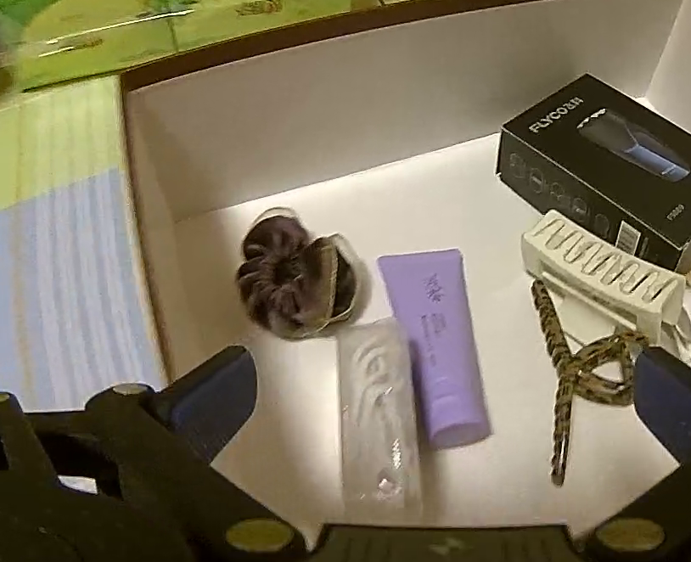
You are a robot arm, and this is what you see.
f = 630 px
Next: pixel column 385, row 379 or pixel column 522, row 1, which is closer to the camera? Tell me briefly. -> Pixel column 385, row 379 is the nearer one.
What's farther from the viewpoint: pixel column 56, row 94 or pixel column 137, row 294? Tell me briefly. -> That's pixel column 56, row 94.
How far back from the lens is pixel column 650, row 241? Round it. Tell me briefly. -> I'd estimate 0.28 metres.
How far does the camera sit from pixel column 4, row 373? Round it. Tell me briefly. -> Maybe 0.32 metres.
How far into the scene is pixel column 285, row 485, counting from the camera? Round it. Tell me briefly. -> It's about 0.29 metres away.
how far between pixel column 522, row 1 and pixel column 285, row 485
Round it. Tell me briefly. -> I'd say 0.27 metres.
